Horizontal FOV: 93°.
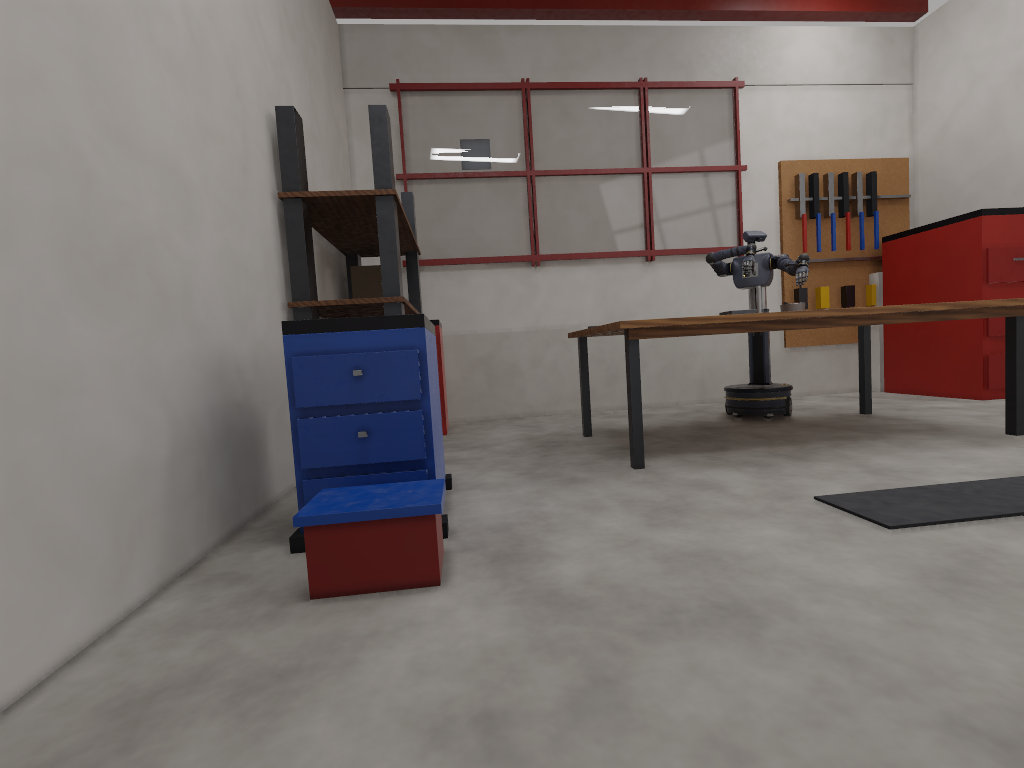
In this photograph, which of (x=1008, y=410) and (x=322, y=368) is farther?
(x=1008, y=410)

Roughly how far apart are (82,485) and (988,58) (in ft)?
23.978

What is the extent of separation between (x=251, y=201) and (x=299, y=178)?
40.1cm

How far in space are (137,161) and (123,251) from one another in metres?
0.325

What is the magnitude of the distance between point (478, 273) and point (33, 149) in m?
3.925

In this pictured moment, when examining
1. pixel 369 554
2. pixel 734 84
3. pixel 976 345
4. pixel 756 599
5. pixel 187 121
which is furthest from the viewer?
pixel 734 84

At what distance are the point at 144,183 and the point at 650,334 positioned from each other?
7.164 ft

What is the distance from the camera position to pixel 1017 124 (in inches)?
171.66

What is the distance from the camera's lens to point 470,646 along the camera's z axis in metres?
1.107

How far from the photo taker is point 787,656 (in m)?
1.003

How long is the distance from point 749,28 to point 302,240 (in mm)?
5268

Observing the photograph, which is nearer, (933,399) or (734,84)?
(933,399)

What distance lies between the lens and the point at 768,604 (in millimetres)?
1204

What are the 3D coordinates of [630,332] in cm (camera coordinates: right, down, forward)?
(62.0, -27.0, 252.5)

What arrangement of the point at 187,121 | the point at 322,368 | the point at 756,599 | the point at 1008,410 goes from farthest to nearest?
the point at 1008,410 → the point at 187,121 → the point at 322,368 → the point at 756,599

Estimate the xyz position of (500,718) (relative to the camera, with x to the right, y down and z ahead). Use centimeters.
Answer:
(-2.1, 61.1, 88.1)

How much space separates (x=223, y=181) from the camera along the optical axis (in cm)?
209.5

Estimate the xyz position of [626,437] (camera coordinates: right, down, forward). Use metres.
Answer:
(0.844, 0.394, 3.557)

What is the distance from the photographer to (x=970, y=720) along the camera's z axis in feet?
2.662

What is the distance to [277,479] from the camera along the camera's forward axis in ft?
8.068

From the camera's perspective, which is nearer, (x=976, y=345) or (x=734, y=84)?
(x=976, y=345)

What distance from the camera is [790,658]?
39.23 inches

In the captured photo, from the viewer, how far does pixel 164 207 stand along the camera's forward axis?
165.3 cm
